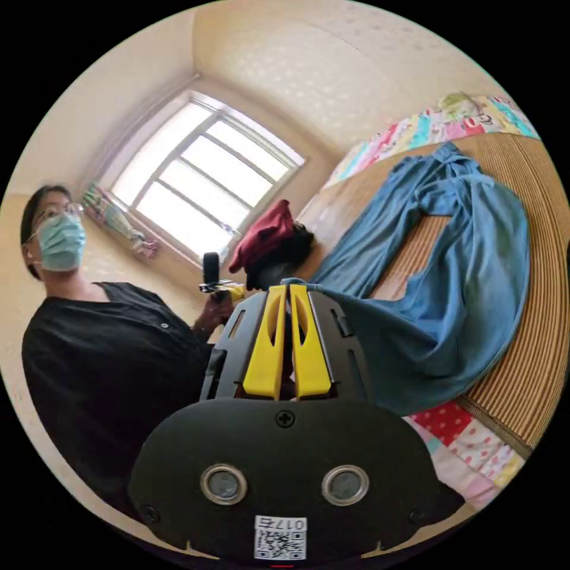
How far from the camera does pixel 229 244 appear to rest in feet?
7.116

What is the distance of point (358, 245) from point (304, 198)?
1.873 meters

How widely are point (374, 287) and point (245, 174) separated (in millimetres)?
2415

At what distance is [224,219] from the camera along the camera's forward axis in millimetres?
2125

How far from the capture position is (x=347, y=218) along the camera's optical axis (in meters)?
0.760

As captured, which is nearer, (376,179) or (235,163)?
(376,179)

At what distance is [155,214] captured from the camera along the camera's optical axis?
1.858 m

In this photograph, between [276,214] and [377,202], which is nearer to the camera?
[377,202]

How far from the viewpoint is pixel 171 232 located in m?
1.997

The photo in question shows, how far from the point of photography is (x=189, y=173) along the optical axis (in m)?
1.830

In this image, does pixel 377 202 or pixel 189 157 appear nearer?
pixel 377 202

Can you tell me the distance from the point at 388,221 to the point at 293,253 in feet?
1.597

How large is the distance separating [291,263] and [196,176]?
7.154ft

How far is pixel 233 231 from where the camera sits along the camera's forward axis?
2138 mm

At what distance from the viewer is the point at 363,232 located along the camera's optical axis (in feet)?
1.909

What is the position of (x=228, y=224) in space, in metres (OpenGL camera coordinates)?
(-0.755, 0.916, -2.146)

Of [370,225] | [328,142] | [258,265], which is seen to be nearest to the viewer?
[370,225]

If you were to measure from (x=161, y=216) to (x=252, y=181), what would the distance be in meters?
1.397

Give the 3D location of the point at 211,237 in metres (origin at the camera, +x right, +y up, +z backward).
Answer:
(-1.001, 0.740, -2.146)

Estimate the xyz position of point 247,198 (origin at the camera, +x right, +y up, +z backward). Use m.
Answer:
(-0.489, 1.283, -2.115)

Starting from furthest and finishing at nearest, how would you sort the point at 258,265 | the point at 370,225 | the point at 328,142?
the point at 328,142 > the point at 258,265 > the point at 370,225

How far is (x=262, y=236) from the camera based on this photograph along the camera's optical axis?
0.775m

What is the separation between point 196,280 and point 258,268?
166.8 centimetres
